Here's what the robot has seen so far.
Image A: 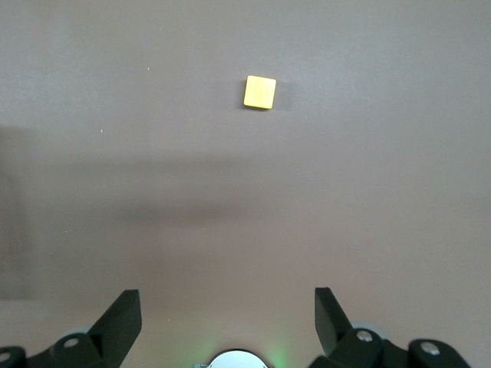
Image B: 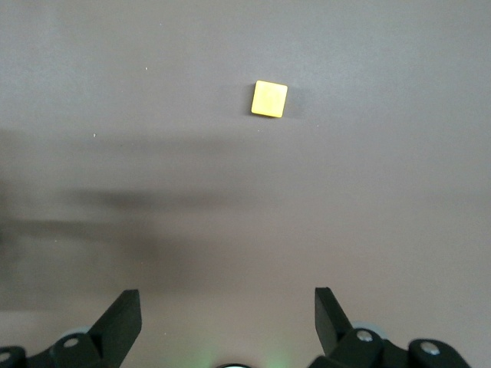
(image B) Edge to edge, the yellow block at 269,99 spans fifty-four millimetres.
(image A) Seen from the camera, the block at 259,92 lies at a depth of five hundred eighteen millimetres.
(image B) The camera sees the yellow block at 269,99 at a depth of four hundred seventy millimetres.
